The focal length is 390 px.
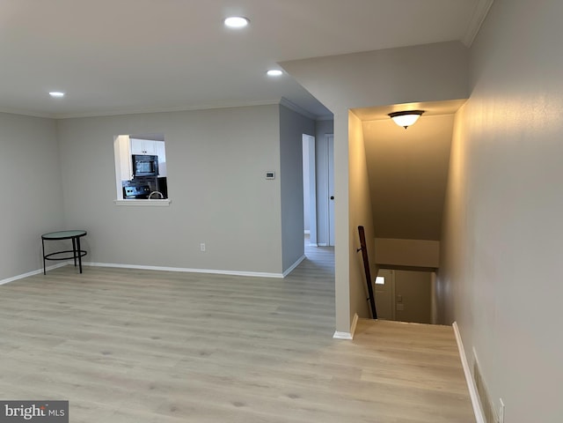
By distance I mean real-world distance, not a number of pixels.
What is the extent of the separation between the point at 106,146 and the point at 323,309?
13.3ft

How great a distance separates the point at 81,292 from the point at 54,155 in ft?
7.97

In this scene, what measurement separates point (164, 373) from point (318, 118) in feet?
17.2

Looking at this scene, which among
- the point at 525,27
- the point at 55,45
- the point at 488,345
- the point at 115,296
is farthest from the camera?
the point at 115,296

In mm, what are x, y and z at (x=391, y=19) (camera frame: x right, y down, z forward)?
(673, -1167, 2375)

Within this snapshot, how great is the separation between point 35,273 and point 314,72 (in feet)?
16.5

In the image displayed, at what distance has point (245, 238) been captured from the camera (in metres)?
5.27

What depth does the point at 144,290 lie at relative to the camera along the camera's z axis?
4.81m

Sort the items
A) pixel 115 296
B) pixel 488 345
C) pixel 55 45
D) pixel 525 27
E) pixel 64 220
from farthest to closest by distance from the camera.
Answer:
pixel 64 220, pixel 115 296, pixel 55 45, pixel 488 345, pixel 525 27

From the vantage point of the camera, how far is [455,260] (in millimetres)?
3436

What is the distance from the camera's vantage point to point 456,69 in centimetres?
279

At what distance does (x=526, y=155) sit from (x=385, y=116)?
84.7 inches

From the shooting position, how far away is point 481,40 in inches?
89.5

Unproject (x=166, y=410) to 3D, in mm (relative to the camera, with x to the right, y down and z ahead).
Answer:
(-700, 1210, 2375)

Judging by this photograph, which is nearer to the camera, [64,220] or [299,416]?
[299,416]

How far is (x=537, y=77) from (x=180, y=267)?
16.6ft

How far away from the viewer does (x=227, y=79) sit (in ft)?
12.6

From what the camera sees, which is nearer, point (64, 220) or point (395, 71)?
point (395, 71)

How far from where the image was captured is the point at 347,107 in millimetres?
3092

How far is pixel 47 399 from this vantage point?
2.51 m

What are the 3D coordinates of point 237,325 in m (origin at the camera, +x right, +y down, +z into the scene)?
(-0.41, 1.07, 3.65)

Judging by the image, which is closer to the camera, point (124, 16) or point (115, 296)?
point (124, 16)

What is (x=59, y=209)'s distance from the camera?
20.0 feet
